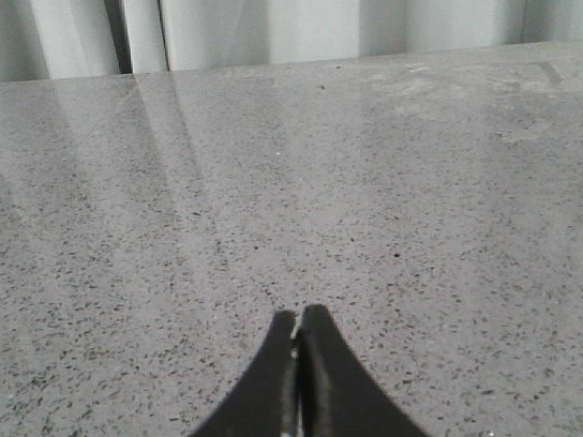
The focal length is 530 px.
Which of point (x=355, y=374) or point (x=392, y=250) is the shorter distance from the camera? Tell me briefly.
Answer:
Point (x=355, y=374) is the nearer one.
how far apart point (x=236, y=395) and point (x=355, y=374)
Give it in centimetres. Tell me briefly.
Answer:
I get 2.0 centimeters.
Point (x=491, y=9) or point (x=236, y=395), farther from camera? Tell me briefly.
Answer:
Point (x=491, y=9), by depth.
what depth is point (x=233, y=80) at
Give it in centimetres. Tell me briefly.
Answer:
The camera is 57.9 centimeters from point (x=233, y=80).
Estimate how far from the lens point (x=218, y=366) is. Give it in centimetres. Tell me briefly.
Answer:
It's 21.2 centimeters away.
Checking: how far is point (x=468, y=301) from my camera right now in centimetres? Tell me briefly.
Answer:
I'd estimate 23.2 centimeters.
Determine the distance from point (x=218, y=366) to point (x=233, y=80). Give it in centimetres. Tell me briefly.
Answer:
Best guess: 42.5 centimeters.
how far is it point (x=468, y=301) to point (x=491, y=9)
Give it in centimetres. Tell me briefly.
Answer:
I'd say 47.9 centimeters.
